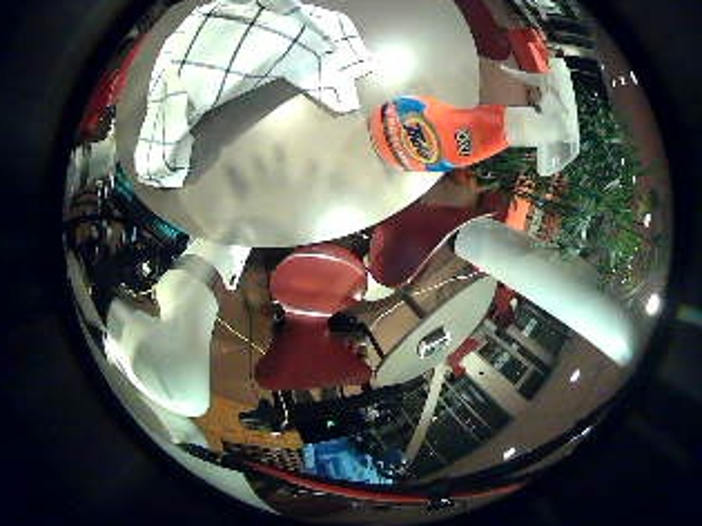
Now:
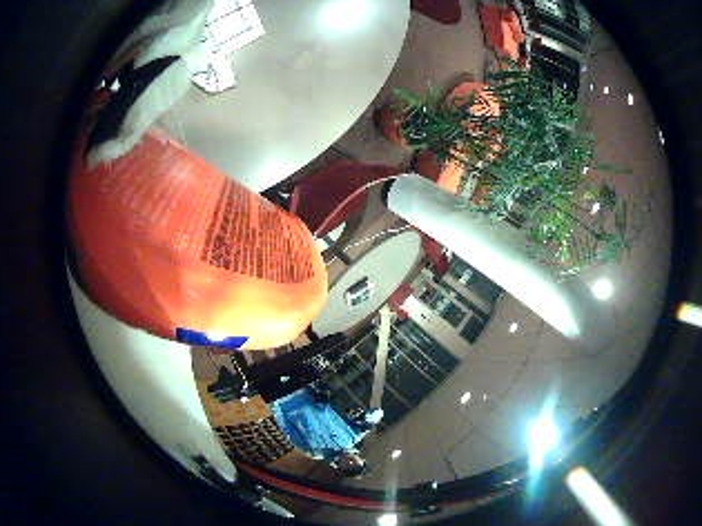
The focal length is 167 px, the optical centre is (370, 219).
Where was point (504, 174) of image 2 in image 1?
[580, 205]
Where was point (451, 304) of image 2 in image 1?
[511, 358]
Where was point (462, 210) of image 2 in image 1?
[536, 249]
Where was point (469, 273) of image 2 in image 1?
[532, 323]
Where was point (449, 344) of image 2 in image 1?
[503, 401]
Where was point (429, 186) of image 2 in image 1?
[499, 226]
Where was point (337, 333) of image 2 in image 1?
[396, 384]
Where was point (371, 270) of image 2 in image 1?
[447, 318]
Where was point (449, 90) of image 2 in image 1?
hidden
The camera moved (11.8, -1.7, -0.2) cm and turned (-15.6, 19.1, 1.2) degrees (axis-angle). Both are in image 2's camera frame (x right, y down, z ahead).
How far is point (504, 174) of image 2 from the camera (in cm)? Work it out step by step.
Same point in image 1: (580, 205)
Lens distortion: too large to triangulate
Estimated depth ≈ 74.3 cm
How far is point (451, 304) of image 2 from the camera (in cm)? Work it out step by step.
Same point in image 1: (511, 358)
Lens distortion: too large to triangulate
Estimated depth ≈ 482.7 cm
